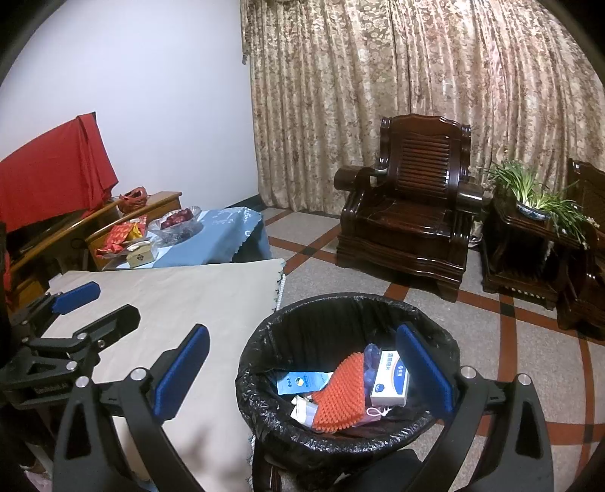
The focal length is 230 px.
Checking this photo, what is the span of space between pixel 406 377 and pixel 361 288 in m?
0.979

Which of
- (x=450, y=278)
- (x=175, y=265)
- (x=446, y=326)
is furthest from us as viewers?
(x=450, y=278)

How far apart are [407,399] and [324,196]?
2180mm

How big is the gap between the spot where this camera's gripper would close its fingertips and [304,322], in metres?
0.339

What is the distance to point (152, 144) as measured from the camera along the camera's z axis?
153.0 cm

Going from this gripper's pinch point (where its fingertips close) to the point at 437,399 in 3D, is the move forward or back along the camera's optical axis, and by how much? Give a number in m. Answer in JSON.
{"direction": "back", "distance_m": 0.064}

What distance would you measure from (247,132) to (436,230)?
225.4 cm

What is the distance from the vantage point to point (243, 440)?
25.8 cm

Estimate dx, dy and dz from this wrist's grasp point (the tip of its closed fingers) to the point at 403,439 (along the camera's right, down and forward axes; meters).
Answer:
(0.117, 0.177, 0.063)

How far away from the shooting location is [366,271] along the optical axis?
1424 mm

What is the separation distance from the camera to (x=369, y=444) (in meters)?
0.193

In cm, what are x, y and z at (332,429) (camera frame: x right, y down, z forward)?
(4.7, 27.5, 29.8)

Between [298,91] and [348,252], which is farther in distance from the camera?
[298,91]

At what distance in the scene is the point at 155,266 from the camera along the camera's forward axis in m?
0.712

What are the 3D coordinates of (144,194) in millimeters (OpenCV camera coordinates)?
(-1129, -451, 1328)

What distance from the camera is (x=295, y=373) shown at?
0.416 m

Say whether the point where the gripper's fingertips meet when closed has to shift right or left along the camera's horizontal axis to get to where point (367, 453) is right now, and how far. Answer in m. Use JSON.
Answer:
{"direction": "right", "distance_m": 0.072}

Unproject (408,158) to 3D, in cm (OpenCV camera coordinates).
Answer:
(77.0, -72.3, 145.9)

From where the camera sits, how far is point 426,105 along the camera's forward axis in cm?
127.7

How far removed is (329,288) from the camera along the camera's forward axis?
4.328 feet

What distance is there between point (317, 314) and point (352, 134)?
6.193 ft

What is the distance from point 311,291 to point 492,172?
148.6cm

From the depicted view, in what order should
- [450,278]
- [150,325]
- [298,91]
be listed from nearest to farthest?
1. [150,325]
2. [450,278]
3. [298,91]

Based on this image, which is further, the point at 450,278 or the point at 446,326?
the point at 450,278

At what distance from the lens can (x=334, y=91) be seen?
1710 mm

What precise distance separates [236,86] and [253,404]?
9.249ft

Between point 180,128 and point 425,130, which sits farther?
point 180,128
